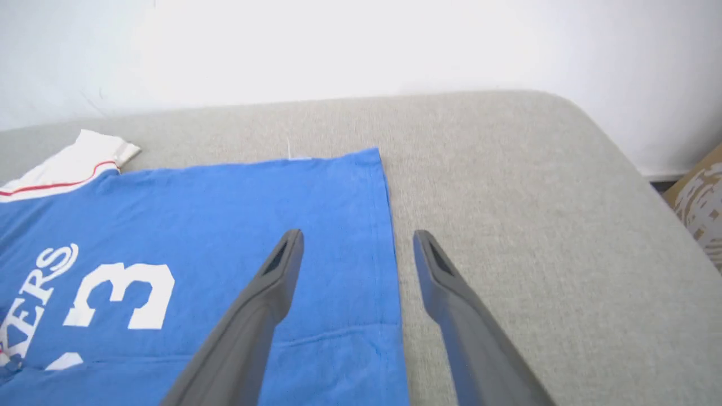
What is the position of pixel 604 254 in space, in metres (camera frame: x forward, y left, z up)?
(0.227, -0.207, -0.044)

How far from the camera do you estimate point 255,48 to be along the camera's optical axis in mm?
460

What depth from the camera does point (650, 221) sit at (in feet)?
0.810

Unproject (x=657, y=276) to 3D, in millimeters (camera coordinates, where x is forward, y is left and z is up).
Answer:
(213, -242, -60)

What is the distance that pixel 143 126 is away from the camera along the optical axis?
16.10 inches

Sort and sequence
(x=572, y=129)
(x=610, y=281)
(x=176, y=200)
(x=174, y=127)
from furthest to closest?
(x=174, y=127) > (x=572, y=129) > (x=176, y=200) > (x=610, y=281)

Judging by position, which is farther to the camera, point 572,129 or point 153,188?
point 572,129

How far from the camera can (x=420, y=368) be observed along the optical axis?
18.6 cm

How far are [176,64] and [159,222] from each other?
0.363m

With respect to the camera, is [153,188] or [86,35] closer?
[153,188]

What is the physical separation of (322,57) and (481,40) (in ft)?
0.870

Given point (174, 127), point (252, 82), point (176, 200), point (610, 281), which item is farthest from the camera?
point (252, 82)

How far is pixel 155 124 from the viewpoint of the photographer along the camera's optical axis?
408 mm

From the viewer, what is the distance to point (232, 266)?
232 millimetres

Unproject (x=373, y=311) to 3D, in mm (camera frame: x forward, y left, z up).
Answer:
(204, -10, -81)

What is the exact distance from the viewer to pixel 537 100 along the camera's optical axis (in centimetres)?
38.3

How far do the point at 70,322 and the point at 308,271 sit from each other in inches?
7.62

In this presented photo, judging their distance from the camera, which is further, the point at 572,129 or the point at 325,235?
the point at 572,129

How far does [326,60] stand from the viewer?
1.560 feet

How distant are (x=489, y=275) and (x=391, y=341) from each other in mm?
93

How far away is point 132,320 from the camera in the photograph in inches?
8.20

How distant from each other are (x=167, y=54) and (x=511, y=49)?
0.585 metres

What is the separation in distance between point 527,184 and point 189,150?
39.2 centimetres
